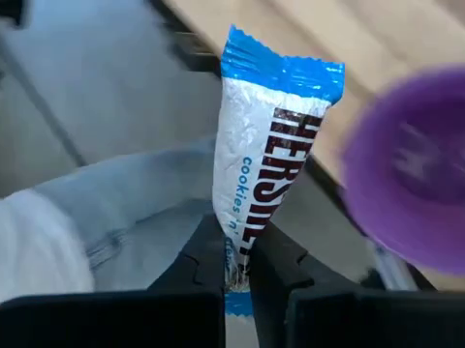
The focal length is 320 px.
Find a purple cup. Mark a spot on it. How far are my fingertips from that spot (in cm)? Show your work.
Where the fingertips would meet: at (242, 227), depth ≈ 10.9 cm
Purple cup: at (430, 155), depth ≈ 30.6 cm
Forward = object depth − fingertip depth = 30.6 − 10.9 = 19.7 cm
Right of the fingertips ≈ 20.4 cm
Down from the fingertips ≈ -3.7 cm
Distance = √(forward² + right² + down²) = √(19.7² + 20.4² + (-3.7)²) = 28.6 cm
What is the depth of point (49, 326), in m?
0.035
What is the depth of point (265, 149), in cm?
7.6
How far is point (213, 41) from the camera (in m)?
0.429
